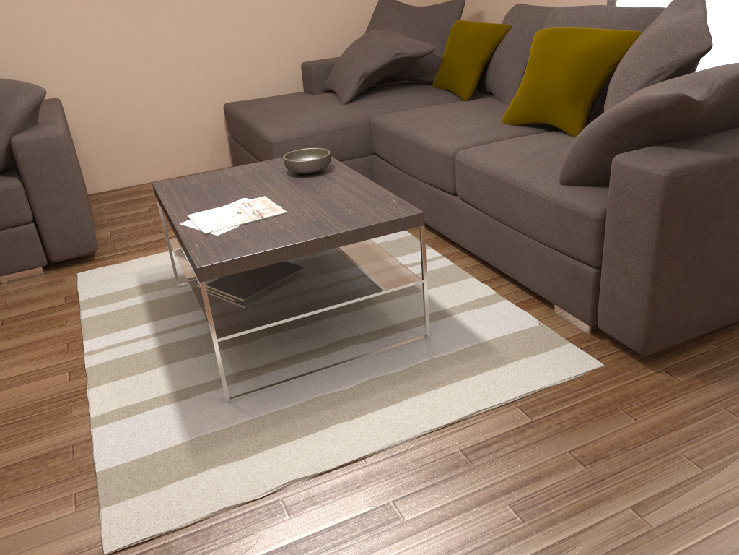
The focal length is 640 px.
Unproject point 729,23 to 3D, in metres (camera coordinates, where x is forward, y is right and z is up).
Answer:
(3.26, 1.83, 1.29)

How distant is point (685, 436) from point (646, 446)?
14 centimetres

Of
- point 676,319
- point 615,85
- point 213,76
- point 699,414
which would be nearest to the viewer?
point 699,414

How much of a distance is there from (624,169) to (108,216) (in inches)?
136

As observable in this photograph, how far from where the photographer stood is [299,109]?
4171 mm

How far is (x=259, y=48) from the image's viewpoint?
498 cm

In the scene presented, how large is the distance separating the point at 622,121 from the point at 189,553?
1.96 m

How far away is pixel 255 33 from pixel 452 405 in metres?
3.74

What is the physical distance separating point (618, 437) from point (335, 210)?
128cm

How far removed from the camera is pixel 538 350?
2.50 m

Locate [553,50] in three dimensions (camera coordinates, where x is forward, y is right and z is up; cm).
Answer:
(321, 92, 113)

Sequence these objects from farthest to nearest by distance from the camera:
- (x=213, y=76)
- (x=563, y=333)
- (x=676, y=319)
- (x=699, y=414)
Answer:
(x=213, y=76) > (x=563, y=333) > (x=676, y=319) > (x=699, y=414)

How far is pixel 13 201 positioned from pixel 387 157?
6.77 feet

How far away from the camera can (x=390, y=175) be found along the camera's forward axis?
390cm

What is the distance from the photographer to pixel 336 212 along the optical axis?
248 centimetres

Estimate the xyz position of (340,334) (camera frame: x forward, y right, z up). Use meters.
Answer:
(2.72, -0.12, -0.24)

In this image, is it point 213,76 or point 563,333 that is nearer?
point 563,333

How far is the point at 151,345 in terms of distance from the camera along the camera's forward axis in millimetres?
2771

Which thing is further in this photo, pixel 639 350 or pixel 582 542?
pixel 639 350

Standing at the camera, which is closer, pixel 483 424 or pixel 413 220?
pixel 483 424

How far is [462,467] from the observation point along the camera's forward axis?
6.48ft

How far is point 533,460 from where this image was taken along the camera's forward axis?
1.98m

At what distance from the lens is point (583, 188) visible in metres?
2.51
